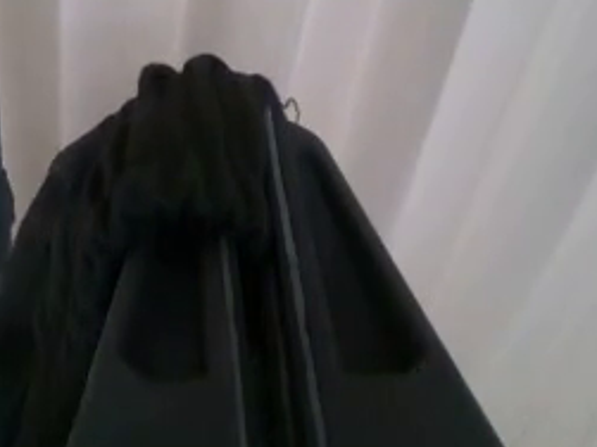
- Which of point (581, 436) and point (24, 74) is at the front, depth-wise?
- point (24, 74)
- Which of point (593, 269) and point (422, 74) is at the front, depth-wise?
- point (422, 74)
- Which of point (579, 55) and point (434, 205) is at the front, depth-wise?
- point (579, 55)
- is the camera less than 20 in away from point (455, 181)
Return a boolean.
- false
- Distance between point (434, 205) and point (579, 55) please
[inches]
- 9.0 in
